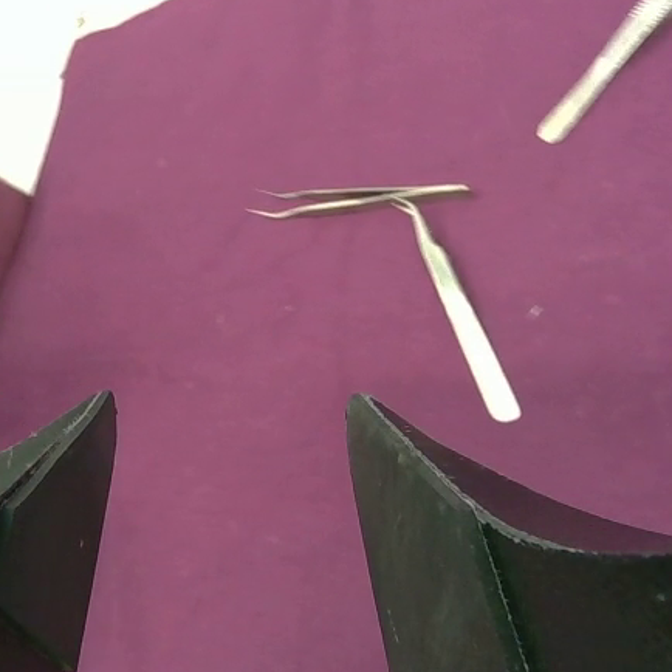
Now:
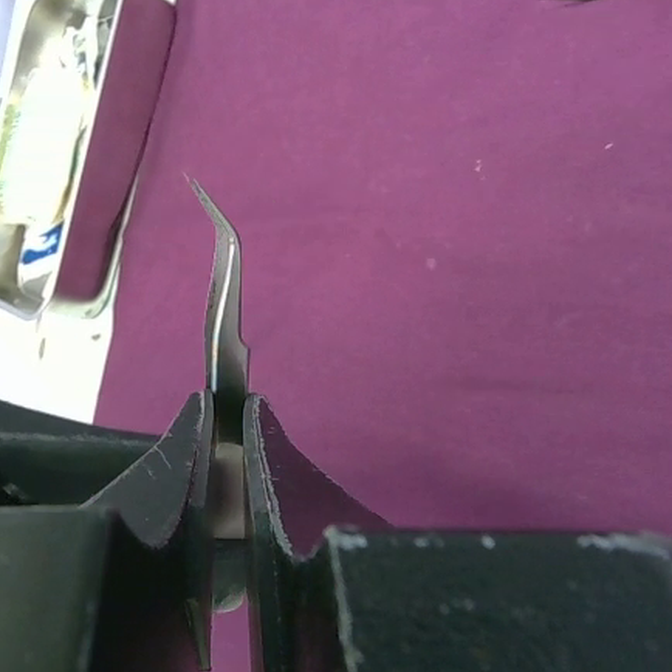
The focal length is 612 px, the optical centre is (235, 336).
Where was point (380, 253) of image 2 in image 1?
[159, 379]
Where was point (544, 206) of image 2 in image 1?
[255, 345]
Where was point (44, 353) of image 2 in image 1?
out of view
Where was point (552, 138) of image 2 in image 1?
[260, 302]
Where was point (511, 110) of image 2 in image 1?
[239, 284]
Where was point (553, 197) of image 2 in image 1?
[261, 339]
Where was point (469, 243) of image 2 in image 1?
[213, 371]
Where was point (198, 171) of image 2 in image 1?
[37, 320]
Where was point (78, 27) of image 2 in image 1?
out of view
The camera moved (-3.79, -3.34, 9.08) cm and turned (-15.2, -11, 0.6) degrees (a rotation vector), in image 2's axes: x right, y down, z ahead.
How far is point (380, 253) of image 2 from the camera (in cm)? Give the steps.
In image 1: (159, 379)
Lens distortion: small
Corrected for the turn = (159, 379) rotated by (15.2, 11, -0.6) degrees = (277, 215)
Parallax in x = 277 - 380 = -103 px
Pixels from centre = 277 - 235 = 42 px
Depth = (focal length * move right - pixels from centre * move ahead) / parallax = (612 * (-3.79) - 42 * 9.08) / (-103) = (-2319.48 - 381.36) / (-103) = -2700.84 / (-103) = 26.2 cm
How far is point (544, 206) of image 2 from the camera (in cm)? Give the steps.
In image 1: (255, 345)
Lens distortion: small
Corrected for the turn = (255, 345) rotated by (15.2, 11, -0.6) degrees = (377, 176)
Parallax in x = 377 - 544 = -167 px
Pixels from centre = 377 - 235 = 142 px
Depth = (focal length * move right - pixels from centre * move ahead) / parallax = (612 * (-3.79) - 142 * 9.08) / (-167) = (-2319.48 - 1289.36) / (-167) = -3608.84 / (-167) = 21.6 cm
